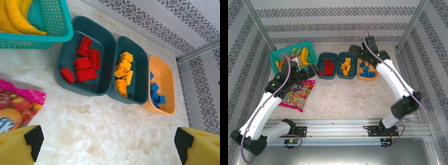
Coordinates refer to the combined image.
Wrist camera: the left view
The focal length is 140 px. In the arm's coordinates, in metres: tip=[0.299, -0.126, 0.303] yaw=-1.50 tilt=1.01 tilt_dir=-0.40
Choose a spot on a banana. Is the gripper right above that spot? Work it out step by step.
Banana: pixel (17, 20)
Spot straight below the gripper: (35, 138)
Error right in the picture ≈ -0.097 m
Error up in the picture ≈ 0.248 m
Picture right, in the arm's axes = (cos(yaw), sin(yaw)) = (cos(-1.50), sin(-1.50)) = (0.071, -0.997)
Picture up, in the arm's axes = (-sin(yaw), cos(yaw)) = (0.997, 0.071)
Move = error right * picture right + error up * picture up = -0.097 * (0.071, -0.997) + 0.248 * (0.997, 0.071) = (0.240, 0.114) m
Goal = tip + move = (0.299, -0.126) + (0.240, 0.114) = (0.539, -0.012) m
Length of the move = sqrt(0.240^2 + 0.114^2) = 0.266 m
Lined up (within 0.02 m)? 0.266 >= 0.02, so no
